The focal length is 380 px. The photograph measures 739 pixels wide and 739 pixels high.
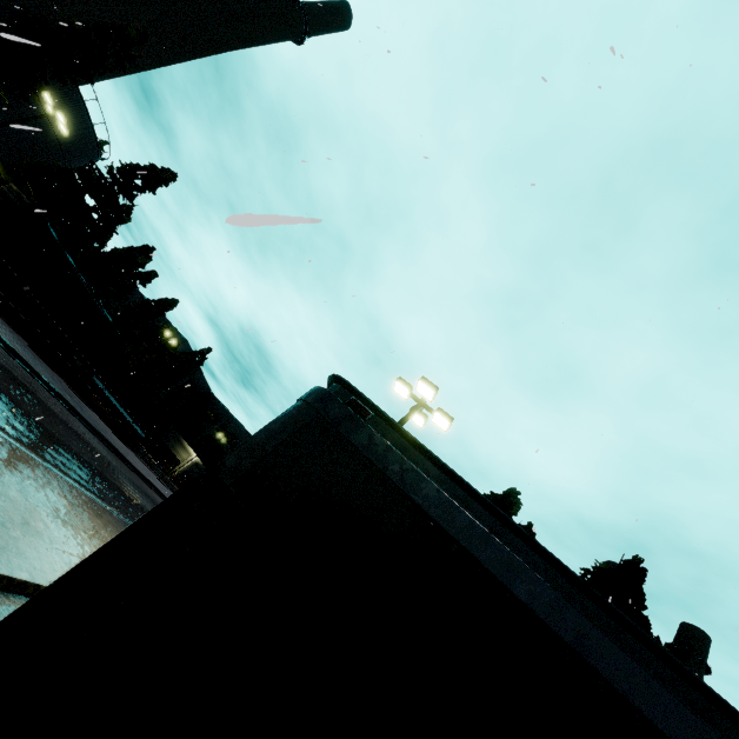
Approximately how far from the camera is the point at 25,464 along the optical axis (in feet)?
31.9

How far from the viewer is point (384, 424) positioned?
1.66m

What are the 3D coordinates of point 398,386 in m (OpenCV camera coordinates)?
(1.09, 0.62, 13.52)

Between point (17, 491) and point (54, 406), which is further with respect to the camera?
point (54, 406)

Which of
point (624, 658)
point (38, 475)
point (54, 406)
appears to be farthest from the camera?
point (54, 406)

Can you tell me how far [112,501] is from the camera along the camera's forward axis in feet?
55.3

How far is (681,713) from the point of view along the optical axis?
1079mm

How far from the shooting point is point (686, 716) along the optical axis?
1.08m

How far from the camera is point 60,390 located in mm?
23935

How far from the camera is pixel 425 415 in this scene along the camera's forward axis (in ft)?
44.5

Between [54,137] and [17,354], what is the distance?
25.0m

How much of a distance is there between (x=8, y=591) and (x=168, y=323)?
71.6m

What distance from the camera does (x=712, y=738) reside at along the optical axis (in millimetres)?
1050

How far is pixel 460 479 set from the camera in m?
1.48

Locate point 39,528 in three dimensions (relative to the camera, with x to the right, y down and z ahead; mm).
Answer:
(-6836, 3322, 7905)

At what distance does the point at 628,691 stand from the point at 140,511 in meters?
25.4

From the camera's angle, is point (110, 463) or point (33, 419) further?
point (110, 463)

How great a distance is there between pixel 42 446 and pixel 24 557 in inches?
341

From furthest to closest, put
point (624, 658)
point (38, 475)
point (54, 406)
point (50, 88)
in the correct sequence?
1. point (50, 88)
2. point (54, 406)
3. point (38, 475)
4. point (624, 658)

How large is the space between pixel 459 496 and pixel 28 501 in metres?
10.7

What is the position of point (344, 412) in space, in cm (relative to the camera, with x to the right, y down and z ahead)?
(-10, 19, 163)

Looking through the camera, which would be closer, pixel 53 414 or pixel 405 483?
pixel 405 483

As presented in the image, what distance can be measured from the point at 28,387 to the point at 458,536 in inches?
912
